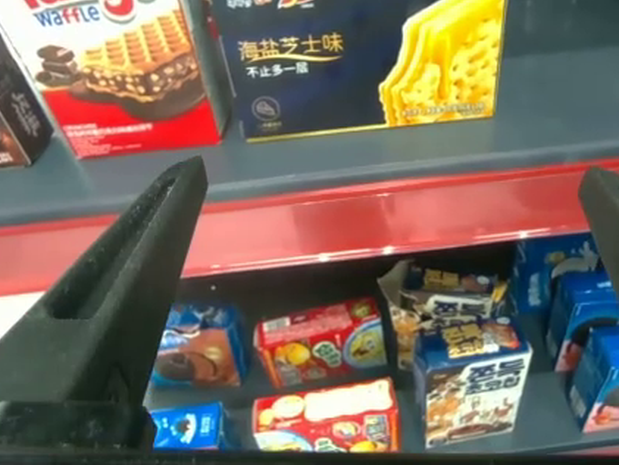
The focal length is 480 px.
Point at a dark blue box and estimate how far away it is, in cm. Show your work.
Pixel: (362, 37)
Opposite edges: (220, 49), (504, 21)
Apparent span = sqrt((504 - 220)**2 + (49 - 21)**2) = 285 px
Physical span ~ 15.9 cm
Depth = focal length * physical span / apparent span = 480 * 15.9 / 285 = 26.8 cm
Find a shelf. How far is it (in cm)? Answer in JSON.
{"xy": [590, 111], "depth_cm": 29.6}
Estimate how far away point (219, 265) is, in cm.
26.9
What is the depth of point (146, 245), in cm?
9.4
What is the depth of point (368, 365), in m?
0.610
